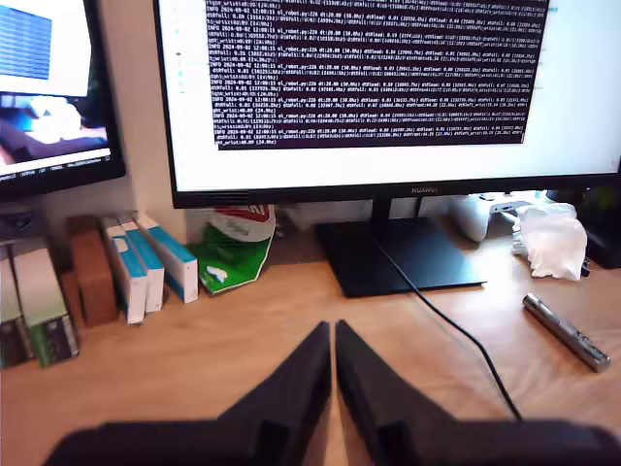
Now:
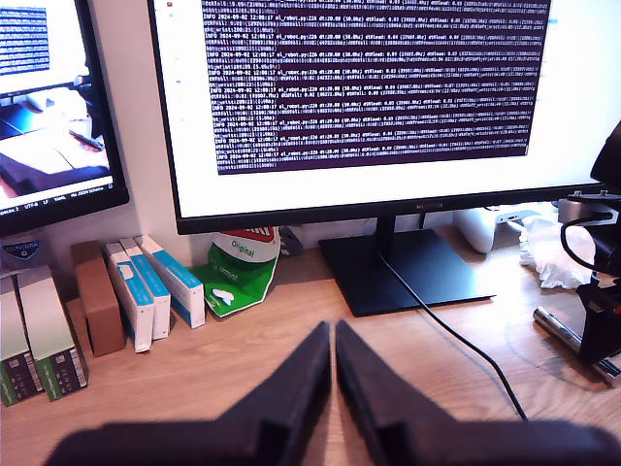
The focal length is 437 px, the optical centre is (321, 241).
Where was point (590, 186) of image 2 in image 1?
[584, 177]
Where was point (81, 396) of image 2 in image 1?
[71, 364]
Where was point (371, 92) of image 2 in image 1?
[370, 72]
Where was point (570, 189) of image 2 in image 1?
[564, 179]
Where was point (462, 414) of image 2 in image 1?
[448, 395]
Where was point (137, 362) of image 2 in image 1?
[129, 334]
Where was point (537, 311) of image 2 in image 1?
[526, 297]
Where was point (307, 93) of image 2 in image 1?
[307, 71]
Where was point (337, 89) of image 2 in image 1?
[336, 68]
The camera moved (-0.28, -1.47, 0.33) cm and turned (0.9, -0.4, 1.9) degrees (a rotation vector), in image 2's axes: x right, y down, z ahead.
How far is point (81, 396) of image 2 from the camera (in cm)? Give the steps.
In image 1: (71, 364)
Lens distortion: small
With the camera's turn undone = (71, 364) rotated by (-0.9, 0.4, -1.9) degrees = (78, 379)
Parallax in y = 379 - 396 = -17 px
Pixels from centre = 379 - 241 = 138 px
Depth = (focal length × move down - pixels from centre × move ahead) / parallax = (437 × (-1.47) - 138 × 0.33) / (-17) = (-642.39 - 45.54) / (-17) = -687.93 / (-17) = 40.5 cm
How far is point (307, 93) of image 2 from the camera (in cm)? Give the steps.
In image 1: (307, 71)
Lens distortion: small
With the camera's turn undone = (307, 71) rotated by (-0.9, 0.4, -1.9) degrees = (305, 79)
Parallax in y = 79 - 93 = -14 px
Pixels from centre = 79 - 241 = -162 px
Depth = (focal length × move down - pixels from centre × move ahead) / parallax = (437 × (-1.47) - (-162) × 0.33) / (-14) = (-642.39 - (-53.46)) / (-14) = -588.93 / (-14) = 42.1 cm
